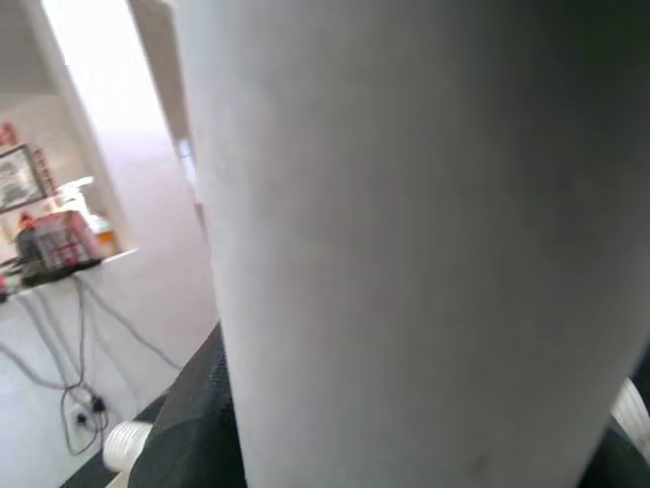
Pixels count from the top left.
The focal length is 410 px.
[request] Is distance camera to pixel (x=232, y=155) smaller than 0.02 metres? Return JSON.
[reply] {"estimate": false}
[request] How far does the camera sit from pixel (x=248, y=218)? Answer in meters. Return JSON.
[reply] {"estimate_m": 0.051}
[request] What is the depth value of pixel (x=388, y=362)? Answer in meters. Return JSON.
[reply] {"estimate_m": 0.049}
